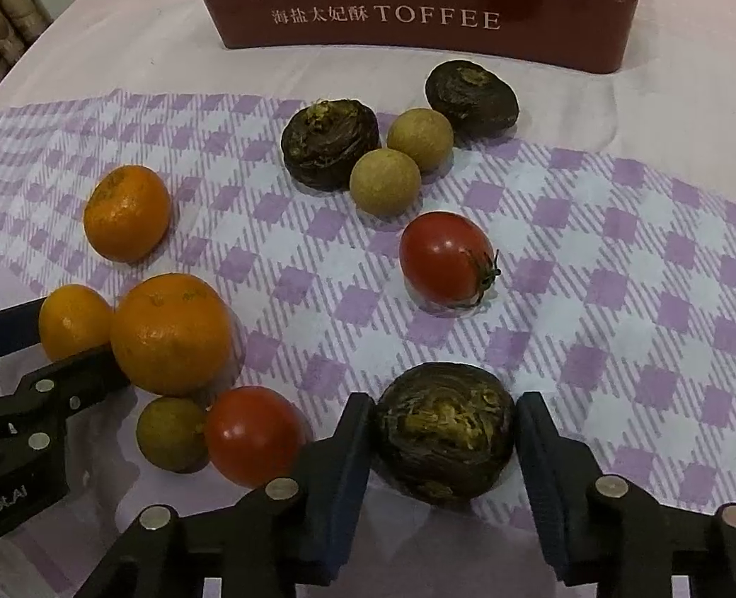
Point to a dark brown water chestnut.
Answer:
[443,433]

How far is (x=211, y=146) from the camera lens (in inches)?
7.65

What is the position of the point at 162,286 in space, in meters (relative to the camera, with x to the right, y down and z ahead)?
(-0.068, -0.004, 0.132)

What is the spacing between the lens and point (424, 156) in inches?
5.79

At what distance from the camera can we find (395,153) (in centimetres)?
14.2

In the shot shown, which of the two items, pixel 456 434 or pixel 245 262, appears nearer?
pixel 456 434

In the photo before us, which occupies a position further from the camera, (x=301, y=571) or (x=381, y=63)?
(x=381, y=63)

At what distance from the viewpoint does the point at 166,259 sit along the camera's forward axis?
0.174 meters

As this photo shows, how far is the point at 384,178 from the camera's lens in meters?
0.140

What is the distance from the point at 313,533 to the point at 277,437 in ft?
0.148

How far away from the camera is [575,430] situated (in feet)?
0.376

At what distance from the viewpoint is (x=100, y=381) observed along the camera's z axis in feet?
0.451

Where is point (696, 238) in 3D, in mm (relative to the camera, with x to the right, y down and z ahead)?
(119, -22, 125)

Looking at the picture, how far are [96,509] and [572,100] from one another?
268mm

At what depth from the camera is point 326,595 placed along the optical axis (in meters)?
0.114

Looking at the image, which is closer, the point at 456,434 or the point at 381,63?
the point at 456,434

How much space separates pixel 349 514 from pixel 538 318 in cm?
8.4

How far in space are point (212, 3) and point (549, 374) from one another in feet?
0.832
